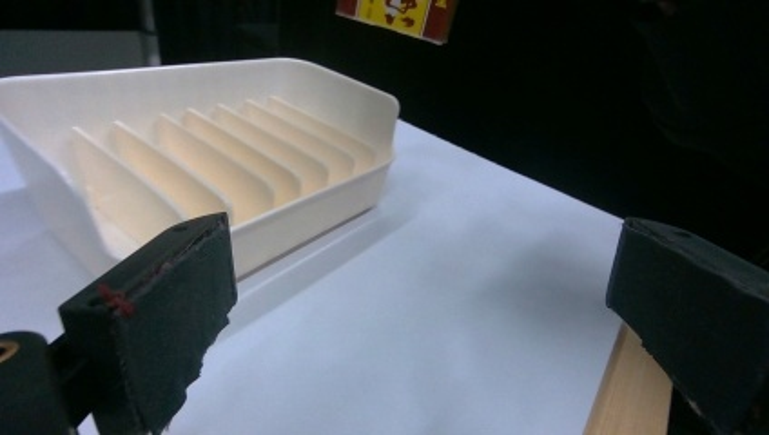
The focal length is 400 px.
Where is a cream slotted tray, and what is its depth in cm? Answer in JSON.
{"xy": [151, 147], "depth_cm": 24.5}
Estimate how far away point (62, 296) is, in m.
0.217
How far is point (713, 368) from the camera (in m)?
0.065
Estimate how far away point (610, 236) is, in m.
0.395
